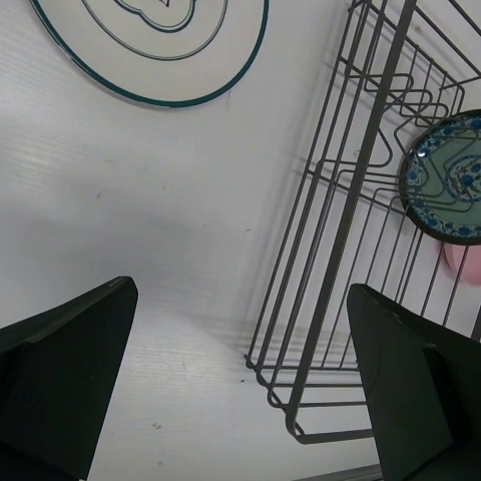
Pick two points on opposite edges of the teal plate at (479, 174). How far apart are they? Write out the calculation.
Physical size ≈ 14.6 cm
Edges: (477, 110), (477, 244)
Size in pixels = 244 − 110 = 134 px
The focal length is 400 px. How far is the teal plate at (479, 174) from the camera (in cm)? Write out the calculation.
Depth = focal length × physical size ÷ size in pixels = 400 × 14.6 ÷ 134 = 43.6 cm
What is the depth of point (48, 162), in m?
0.265
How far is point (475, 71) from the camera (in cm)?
49.1
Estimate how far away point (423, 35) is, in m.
0.447
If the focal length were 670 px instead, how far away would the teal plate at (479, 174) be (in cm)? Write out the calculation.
Depth = focal length × physical size ÷ size in pixels = 670 × 14.6 ÷ 134 = 73.0 cm
